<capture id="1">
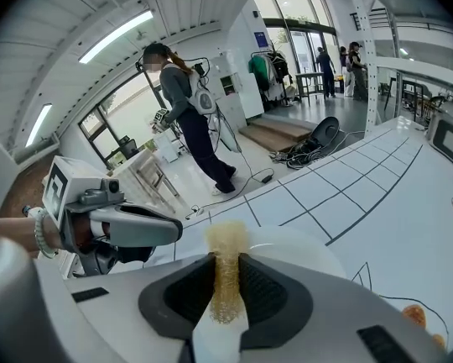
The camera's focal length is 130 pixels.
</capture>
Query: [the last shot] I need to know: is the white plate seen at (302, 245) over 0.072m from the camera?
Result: Yes.
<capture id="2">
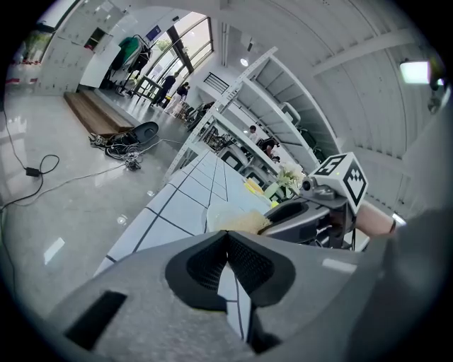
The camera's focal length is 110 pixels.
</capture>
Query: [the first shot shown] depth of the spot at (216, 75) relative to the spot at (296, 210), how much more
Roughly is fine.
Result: Close to 2.3m.
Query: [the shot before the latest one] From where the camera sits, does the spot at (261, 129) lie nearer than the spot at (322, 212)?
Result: No.
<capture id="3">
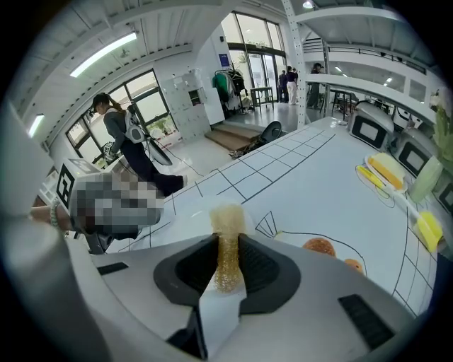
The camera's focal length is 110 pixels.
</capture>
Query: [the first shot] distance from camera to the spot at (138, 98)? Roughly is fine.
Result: Estimated at 2.7m.
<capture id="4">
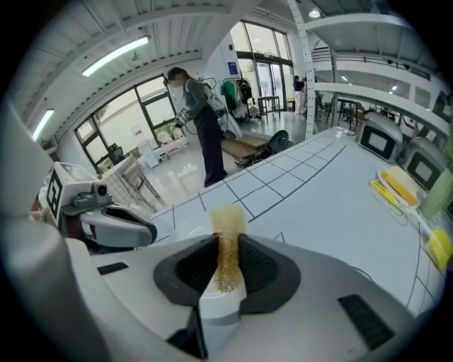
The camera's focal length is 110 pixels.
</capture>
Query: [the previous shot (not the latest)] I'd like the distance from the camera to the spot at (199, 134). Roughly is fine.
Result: Estimated at 3.0m.
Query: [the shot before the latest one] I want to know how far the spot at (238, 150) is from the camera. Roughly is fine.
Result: About 1.8m from the camera.
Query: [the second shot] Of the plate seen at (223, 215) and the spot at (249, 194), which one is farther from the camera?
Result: The spot at (249, 194), it's more distant.
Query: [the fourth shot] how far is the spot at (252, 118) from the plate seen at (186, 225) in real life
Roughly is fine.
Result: 4.1m
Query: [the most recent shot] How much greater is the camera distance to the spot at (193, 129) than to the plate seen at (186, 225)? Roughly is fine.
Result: The spot at (193, 129) sits 2.7m further back.
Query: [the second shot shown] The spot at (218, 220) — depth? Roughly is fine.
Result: 0.2m.
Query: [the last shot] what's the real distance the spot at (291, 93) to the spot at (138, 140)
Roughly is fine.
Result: Just about 6.8m.
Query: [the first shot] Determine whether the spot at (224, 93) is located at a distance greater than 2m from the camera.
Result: Yes.
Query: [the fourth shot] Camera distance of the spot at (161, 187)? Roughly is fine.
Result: Somewhere near 1.9m.
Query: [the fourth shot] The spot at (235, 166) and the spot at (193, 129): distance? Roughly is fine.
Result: Straight line: 2.0m.
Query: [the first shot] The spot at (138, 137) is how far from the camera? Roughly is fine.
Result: Around 3.1m.
